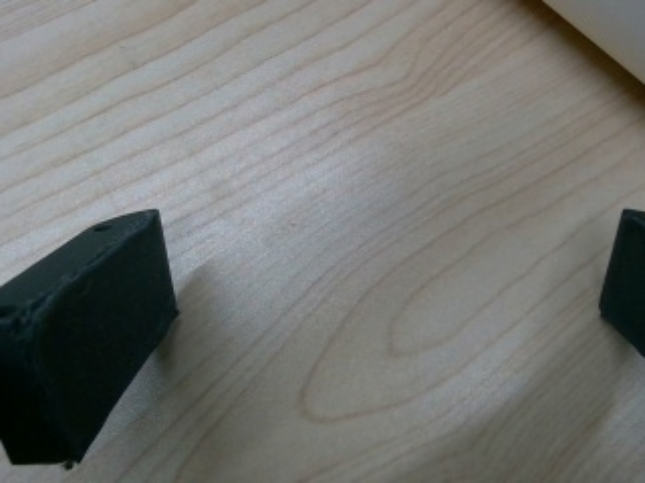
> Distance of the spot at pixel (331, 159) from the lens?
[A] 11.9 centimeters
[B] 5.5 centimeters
[A] 11.9 centimeters
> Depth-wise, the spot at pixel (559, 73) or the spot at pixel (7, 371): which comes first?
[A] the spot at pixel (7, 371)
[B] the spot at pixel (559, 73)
[A] the spot at pixel (7, 371)
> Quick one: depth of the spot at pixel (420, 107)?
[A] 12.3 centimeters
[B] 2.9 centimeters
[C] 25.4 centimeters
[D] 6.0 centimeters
[A] 12.3 centimeters
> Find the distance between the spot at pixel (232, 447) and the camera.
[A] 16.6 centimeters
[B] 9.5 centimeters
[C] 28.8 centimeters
[B] 9.5 centimeters
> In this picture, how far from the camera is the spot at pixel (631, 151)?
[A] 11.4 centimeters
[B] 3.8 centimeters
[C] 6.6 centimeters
[A] 11.4 centimeters
